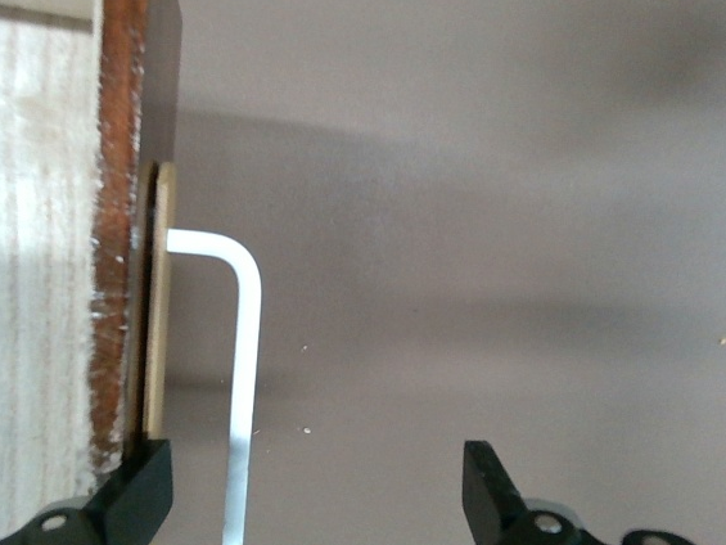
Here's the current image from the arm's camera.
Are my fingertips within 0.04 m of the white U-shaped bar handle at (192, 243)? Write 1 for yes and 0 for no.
0
